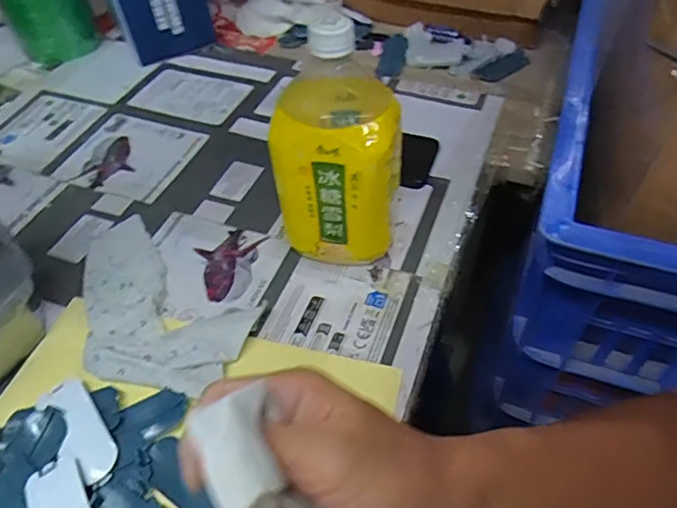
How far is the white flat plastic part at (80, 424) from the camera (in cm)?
37.5
